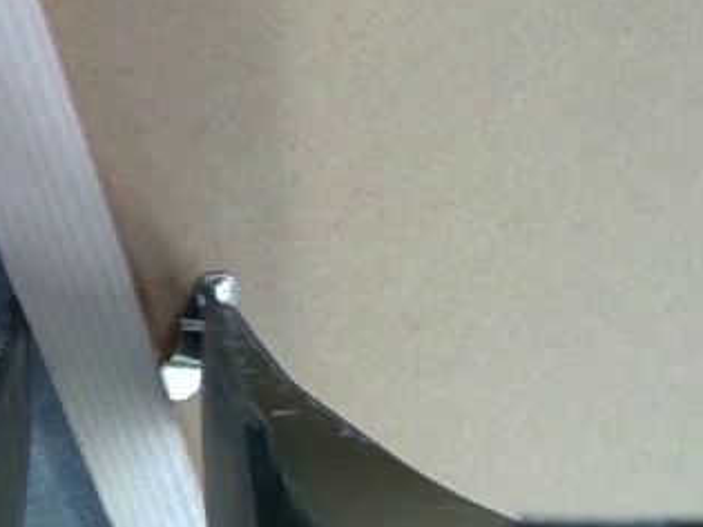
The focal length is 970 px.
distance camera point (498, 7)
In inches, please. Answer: around 6.2 inches
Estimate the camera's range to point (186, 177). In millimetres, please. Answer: around 147 millimetres
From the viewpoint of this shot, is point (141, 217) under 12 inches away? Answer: yes
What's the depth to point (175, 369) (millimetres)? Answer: around 158 millimetres
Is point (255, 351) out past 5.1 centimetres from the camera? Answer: yes
